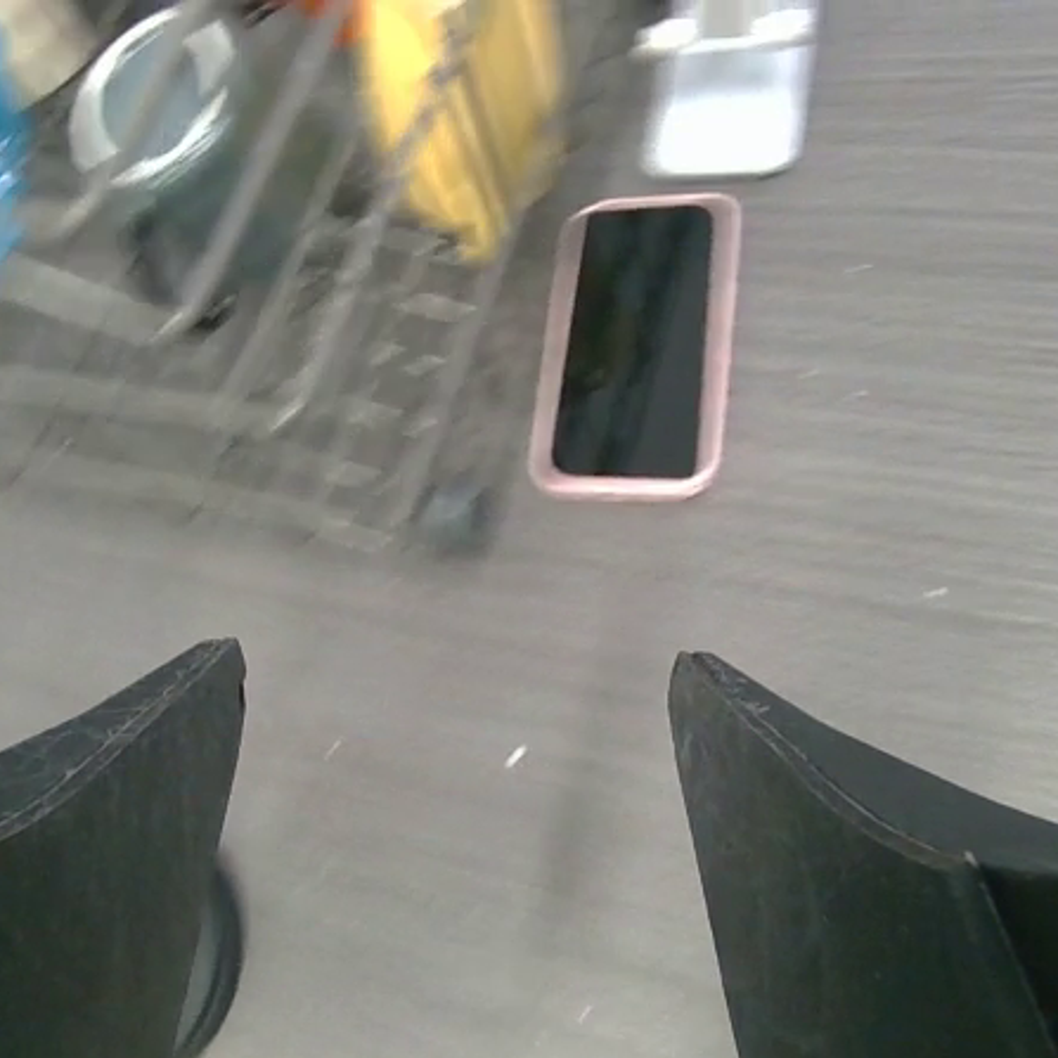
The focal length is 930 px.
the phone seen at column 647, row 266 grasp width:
0.08 meters.
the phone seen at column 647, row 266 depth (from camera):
0.42 meters.
